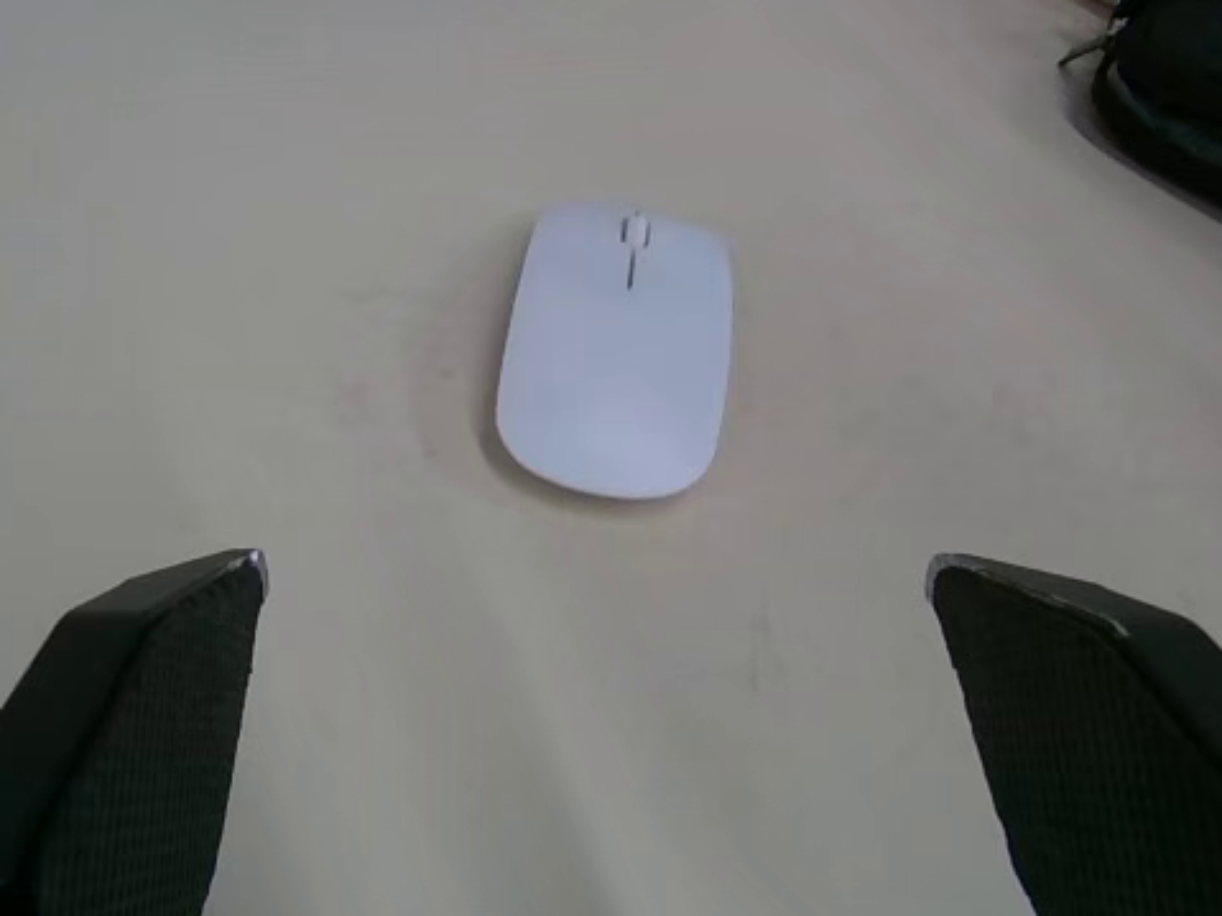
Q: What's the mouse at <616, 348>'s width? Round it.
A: 0.06m.
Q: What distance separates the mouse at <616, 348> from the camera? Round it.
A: 0.26m.
